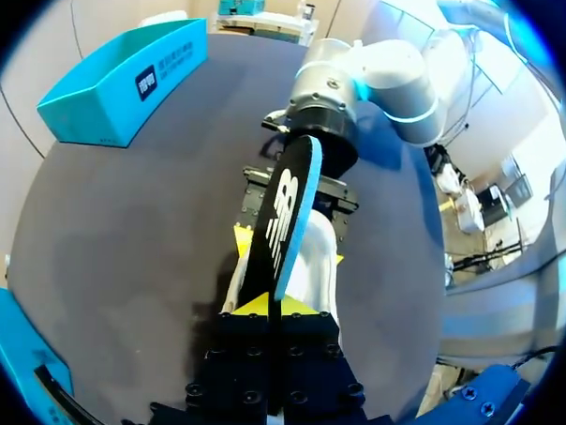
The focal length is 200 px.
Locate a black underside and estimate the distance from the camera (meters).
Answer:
(283, 223), 0.103 meters

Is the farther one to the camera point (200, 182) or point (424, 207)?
point (424, 207)

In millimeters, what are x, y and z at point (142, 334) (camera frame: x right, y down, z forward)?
(-171, 149, 163)

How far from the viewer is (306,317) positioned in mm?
85

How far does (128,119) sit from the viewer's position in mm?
232

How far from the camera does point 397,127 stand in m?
0.26

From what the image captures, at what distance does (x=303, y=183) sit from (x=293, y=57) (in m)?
0.61

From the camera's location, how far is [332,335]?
0.07 m

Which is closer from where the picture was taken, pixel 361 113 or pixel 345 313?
pixel 345 313

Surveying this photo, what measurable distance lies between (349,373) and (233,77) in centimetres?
51.9

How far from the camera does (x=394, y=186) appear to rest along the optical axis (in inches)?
13.25

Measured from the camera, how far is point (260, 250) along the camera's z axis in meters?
0.12

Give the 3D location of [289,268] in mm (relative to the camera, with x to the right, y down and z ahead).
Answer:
(3, 28, 97)

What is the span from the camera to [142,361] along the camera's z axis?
14.6cm

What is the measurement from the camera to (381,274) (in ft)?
0.85

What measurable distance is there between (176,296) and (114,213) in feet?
0.51

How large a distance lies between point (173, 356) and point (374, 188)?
0.40 m

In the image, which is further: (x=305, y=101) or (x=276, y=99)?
(x=276, y=99)
